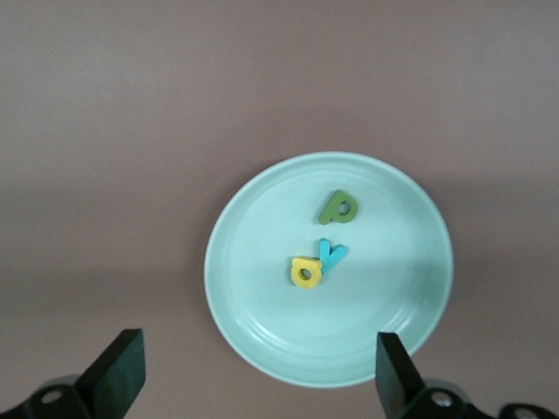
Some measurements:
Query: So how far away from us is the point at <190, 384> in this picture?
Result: 36.7 cm
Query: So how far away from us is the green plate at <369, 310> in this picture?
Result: 34.8 cm
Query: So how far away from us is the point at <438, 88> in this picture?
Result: 31.1 cm
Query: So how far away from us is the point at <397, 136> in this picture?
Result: 31.9 cm
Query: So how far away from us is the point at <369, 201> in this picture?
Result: 32.3 cm
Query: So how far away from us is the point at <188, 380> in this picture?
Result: 36.6 cm
